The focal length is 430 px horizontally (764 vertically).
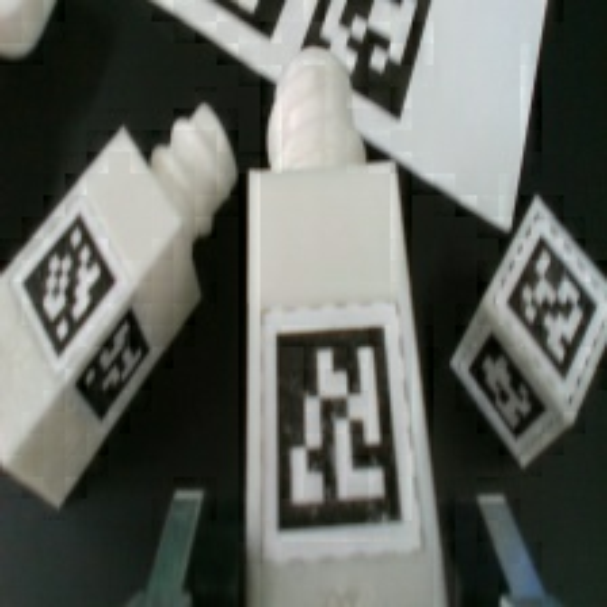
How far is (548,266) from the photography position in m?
0.130

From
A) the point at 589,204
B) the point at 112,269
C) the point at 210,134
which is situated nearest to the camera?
the point at 112,269

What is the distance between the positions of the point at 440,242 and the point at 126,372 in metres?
0.116

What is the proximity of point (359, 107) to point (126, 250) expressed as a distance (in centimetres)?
10.0

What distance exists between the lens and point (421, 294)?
0.526 feet

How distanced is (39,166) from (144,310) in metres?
0.074

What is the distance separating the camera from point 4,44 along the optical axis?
16.7 cm

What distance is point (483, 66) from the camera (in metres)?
0.189

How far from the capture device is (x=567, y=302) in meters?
0.127

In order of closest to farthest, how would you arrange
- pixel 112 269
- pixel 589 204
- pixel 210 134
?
pixel 112 269 < pixel 210 134 < pixel 589 204

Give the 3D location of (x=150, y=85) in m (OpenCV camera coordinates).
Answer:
(-0.067, -0.051, 0.182)

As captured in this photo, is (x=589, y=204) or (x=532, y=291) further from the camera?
(x=589, y=204)

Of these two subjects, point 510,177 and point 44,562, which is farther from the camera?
point 510,177

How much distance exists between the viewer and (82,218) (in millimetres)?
131

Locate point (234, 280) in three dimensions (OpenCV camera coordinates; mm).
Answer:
(-27, -4, 160)

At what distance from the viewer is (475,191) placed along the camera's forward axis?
17.2 centimetres

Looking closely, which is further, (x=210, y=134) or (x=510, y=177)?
(x=510, y=177)

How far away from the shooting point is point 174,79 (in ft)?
0.601

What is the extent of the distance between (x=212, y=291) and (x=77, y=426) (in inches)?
1.99

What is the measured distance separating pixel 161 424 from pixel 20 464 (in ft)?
0.134

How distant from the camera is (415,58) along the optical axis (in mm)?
189

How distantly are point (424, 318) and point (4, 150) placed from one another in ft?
0.558

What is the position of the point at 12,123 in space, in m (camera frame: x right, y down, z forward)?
(-0.121, -0.041, 0.176)
